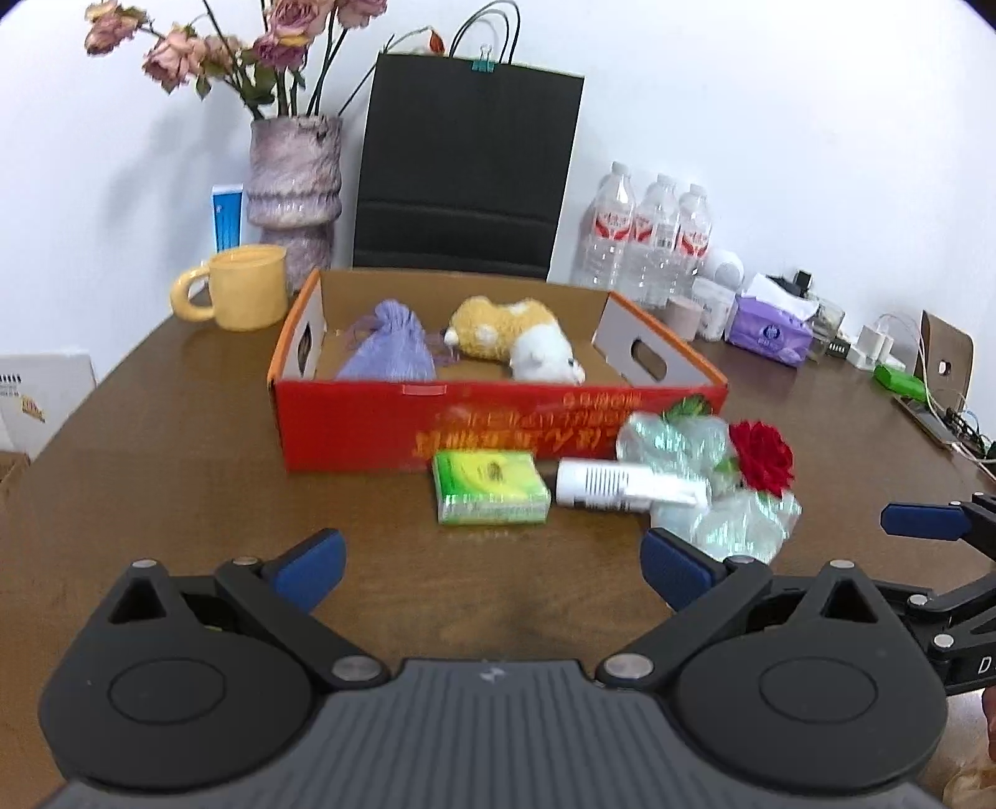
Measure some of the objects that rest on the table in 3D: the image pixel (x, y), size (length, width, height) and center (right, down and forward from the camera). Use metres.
green square box: [473, 487], [0.067, 0.044, 0.021], [-0.006, 0.054, 0.285] m

